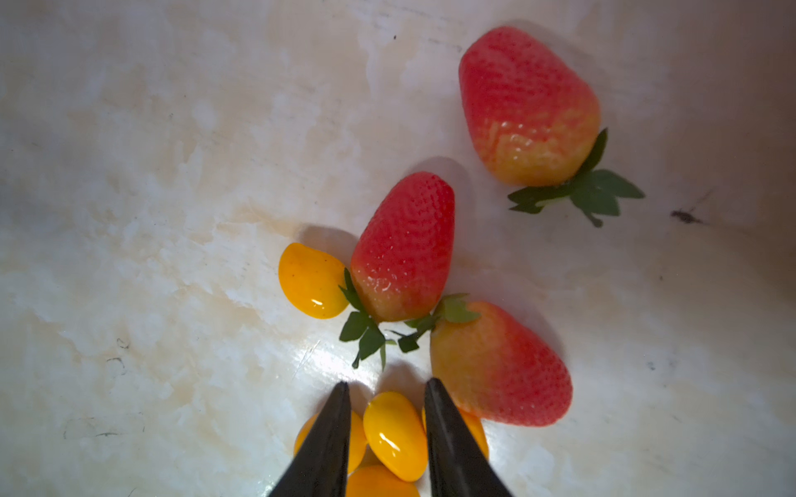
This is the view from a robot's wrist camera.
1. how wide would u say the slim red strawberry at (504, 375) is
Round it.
It measures about 4 centimetres.
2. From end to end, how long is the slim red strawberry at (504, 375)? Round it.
6 centimetres or so.
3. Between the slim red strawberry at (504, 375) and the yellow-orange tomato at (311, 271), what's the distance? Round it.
Around 9 centimetres, point to point.
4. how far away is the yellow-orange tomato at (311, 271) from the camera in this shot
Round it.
Close to 12 centimetres.
